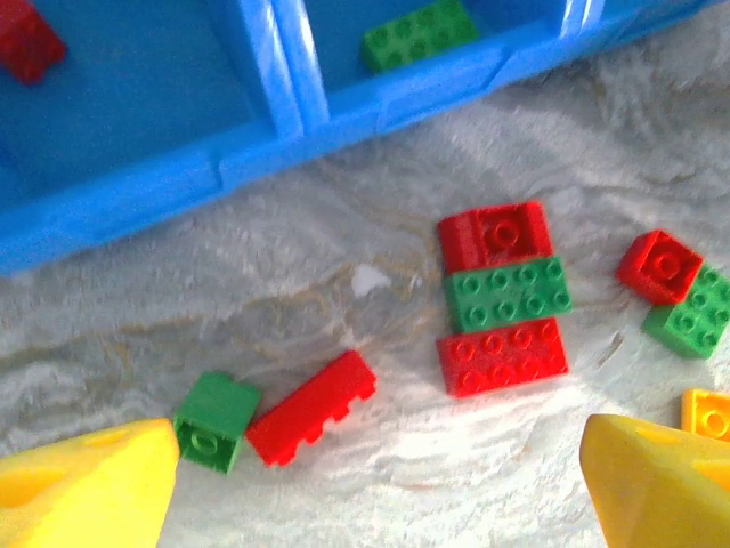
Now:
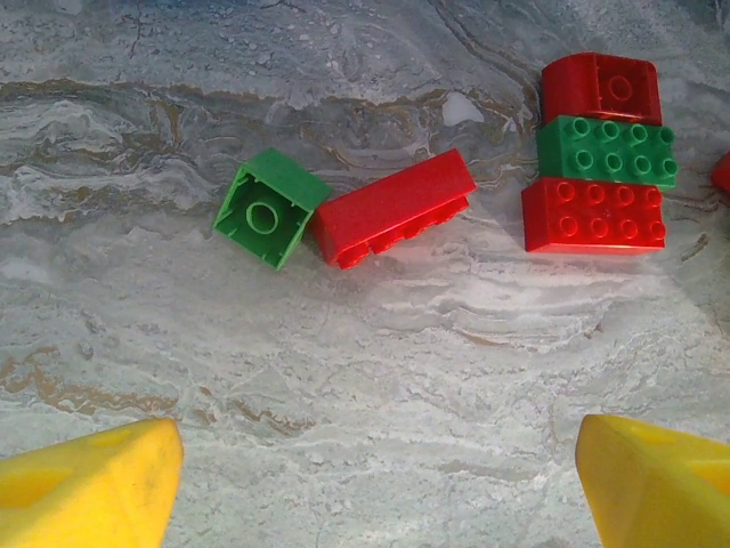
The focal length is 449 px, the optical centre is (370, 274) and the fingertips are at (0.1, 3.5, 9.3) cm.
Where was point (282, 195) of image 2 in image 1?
[213, 431]
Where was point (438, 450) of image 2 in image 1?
out of view
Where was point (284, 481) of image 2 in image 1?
out of view
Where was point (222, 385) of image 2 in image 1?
out of view
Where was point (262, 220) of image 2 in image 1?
[205, 445]
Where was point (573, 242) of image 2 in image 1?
[480, 391]
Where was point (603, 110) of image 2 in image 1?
[492, 260]
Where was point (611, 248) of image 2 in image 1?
[520, 384]
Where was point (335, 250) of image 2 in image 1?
[268, 458]
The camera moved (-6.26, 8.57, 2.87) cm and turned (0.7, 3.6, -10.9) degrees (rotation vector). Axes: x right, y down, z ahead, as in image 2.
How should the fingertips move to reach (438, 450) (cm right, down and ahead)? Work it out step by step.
Same point in image 1: out of view, so can't triangulate
Depth ≈ 19.4 cm
Right of the camera = (x - centre x) · depth / focal length = (438 - 370) · 19.4 / 449 = 2.9 cm
Down from the camera = (y - centre y) · depth / focal length = (450 - 274) · 19.4 / 449 = 7.6 cm
From the fingertips = (right, down, depth) - fingertips = (2.9, 7.6, 19.4) - (0.1, 3.5, 9.3) = (2.8, 4.1, 10.1) cm
Between the fingers? no
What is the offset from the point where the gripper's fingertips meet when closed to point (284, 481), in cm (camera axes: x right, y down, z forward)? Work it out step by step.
Same point in image 1: out of view, so can't triangulate
Depth ≈ 17.8 cm
Right of the camera = (x - centre x) · depth / focal length = (284 - 370) · 17.8 / 449 = -3.4 cm
Down from the camera = (y - centre y) · depth / focal length = (481 - 274) · 17.8 / 449 = 8.2 cm
From the fingertips = (right, down, depth) - fingertips = (-3.4, 8.2, 17.8) - (0.1, 3.5, 9.3) = (-3.5, 4.7, 8.5) cm
Between the fingers? no
